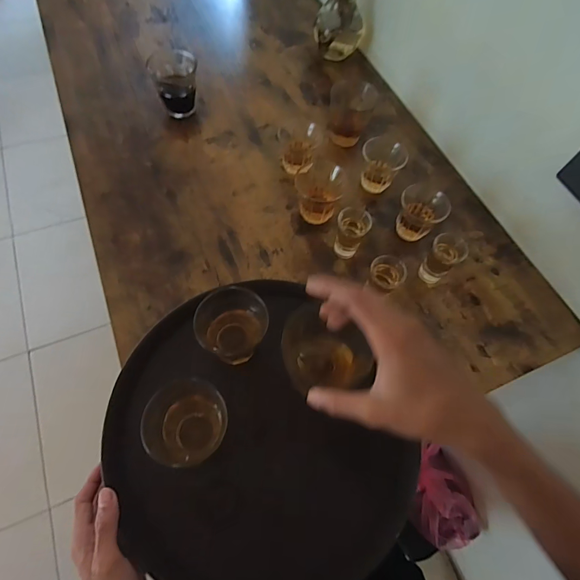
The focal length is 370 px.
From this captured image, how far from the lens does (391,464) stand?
1.264 ft

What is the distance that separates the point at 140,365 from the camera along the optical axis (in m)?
0.432

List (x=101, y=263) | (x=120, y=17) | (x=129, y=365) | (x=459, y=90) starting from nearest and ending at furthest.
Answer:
(x=129, y=365), (x=101, y=263), (x=459, y=90), (x=120, y=17)

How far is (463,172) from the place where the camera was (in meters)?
0.634

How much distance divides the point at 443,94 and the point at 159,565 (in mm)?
766

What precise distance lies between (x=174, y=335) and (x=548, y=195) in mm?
533

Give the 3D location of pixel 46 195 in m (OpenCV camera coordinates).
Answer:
(-1.307, -0.507, 1.964)

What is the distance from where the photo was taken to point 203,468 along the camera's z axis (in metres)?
0.400

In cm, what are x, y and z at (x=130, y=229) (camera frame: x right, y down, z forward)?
(-23.5, -8.9, 54.1)

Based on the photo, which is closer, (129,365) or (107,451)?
(107,451)

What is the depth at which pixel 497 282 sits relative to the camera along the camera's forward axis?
53.8cm

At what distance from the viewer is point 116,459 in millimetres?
390

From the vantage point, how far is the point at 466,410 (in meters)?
0.250

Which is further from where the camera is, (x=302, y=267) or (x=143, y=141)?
(x=143, y=141)

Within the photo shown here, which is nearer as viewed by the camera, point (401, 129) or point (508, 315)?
point (508, 315)

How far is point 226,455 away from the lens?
1.329 feet

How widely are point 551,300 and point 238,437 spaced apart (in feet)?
1.559

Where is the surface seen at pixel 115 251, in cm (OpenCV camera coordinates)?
(-24.7, -5.4, 51.8)

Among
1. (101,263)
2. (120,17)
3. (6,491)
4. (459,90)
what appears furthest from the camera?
(6,491)

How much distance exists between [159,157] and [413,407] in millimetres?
556

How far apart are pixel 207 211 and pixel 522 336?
1.584ft

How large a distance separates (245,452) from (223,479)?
0.035 metres

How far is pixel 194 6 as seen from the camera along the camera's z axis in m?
0.804
